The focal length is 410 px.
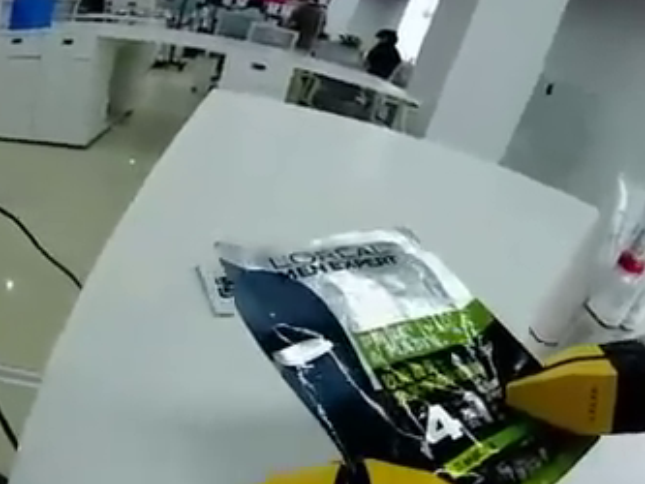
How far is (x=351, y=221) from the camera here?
424mm

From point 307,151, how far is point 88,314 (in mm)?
412

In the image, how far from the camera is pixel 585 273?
285 millimetres

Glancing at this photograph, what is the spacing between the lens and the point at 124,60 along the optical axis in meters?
2.548

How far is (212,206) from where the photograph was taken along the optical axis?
376 millimetres

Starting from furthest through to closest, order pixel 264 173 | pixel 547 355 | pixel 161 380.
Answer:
pixel 264 173 > pixel 547 355 > pixel 161 380

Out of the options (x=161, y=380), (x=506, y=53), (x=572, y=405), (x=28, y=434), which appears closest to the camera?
(x=572, y=405)

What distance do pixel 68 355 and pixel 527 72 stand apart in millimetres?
3095

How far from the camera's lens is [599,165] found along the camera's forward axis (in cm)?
253.7

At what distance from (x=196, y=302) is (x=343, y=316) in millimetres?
142

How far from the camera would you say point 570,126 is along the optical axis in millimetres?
2849

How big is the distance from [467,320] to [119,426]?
0.173m

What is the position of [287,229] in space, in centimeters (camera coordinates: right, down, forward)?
(-3.2, -1.2, 37.4)

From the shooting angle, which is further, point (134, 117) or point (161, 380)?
point (134, 117)

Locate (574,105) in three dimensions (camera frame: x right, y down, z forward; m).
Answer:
(2.072, -1.189, 2.822)

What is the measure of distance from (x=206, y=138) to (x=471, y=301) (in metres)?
0.453

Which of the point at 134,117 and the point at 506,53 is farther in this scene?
the point at 134,117

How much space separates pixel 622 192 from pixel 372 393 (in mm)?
264

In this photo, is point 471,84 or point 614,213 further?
point 471,84

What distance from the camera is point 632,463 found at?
0.705ft

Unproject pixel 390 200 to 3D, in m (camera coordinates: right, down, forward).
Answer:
(0.084, -0.052, 0.502)

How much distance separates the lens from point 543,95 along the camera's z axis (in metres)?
3.181

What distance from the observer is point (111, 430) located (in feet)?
0.545
